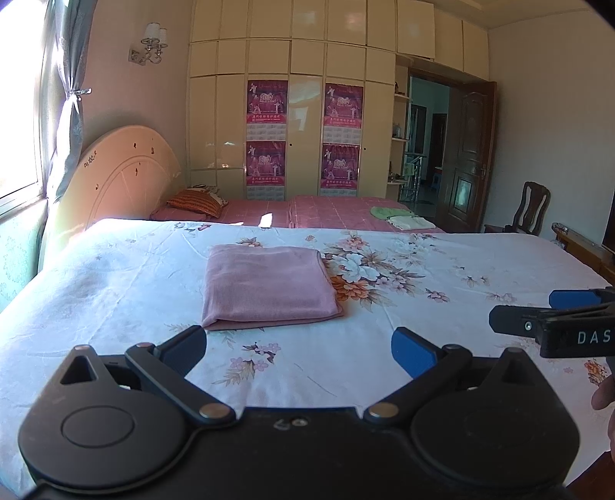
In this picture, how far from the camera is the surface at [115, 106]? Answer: around 4.0 feet
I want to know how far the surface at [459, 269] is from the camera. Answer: around 2.3 feet
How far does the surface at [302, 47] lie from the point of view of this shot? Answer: around 7.3 feet
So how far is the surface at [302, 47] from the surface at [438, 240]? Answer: around 8.2 feet
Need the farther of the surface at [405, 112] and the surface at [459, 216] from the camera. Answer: the surface at [459, 216]
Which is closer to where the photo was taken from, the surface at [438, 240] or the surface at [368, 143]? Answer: the surface at [438, 240]
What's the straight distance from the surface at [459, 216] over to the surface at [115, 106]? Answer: around 12.6 feet
